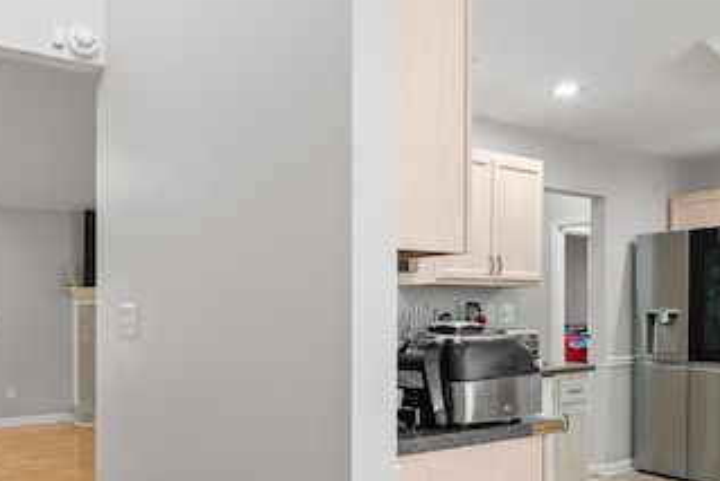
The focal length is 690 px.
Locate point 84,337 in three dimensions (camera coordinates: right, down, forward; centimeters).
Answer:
(-300, 106, 721)

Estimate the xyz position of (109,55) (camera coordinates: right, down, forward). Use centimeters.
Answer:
(-103, -74, 284)

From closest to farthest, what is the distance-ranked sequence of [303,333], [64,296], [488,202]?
1. [303,333]
2. [488,202]
3. [64,296]

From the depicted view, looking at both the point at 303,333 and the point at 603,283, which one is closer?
the point at 303,333

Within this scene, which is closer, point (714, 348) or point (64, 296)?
point (714, 348)

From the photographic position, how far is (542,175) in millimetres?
4706

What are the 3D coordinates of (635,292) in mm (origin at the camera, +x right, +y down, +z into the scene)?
(2124, 427, 5520)

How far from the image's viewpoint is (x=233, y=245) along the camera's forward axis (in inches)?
76.6

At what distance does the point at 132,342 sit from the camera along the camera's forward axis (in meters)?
2.59

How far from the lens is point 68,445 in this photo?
19.2ft

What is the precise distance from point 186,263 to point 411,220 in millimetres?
867

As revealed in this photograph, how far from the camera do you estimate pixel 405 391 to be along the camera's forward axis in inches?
75.5

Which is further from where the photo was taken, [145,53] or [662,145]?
[662,145]

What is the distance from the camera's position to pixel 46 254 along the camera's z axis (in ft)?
23.6

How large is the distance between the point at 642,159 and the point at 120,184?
4420 mm

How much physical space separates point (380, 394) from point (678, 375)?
14.4 feet

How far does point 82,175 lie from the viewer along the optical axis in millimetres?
6543

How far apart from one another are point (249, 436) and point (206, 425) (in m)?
0.28

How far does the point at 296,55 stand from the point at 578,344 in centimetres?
596

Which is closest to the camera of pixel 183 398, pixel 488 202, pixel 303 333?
pixel 303 333

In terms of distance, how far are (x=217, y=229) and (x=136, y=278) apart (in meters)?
0.71

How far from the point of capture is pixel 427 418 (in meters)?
1.89

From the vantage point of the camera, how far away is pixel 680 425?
5121mm
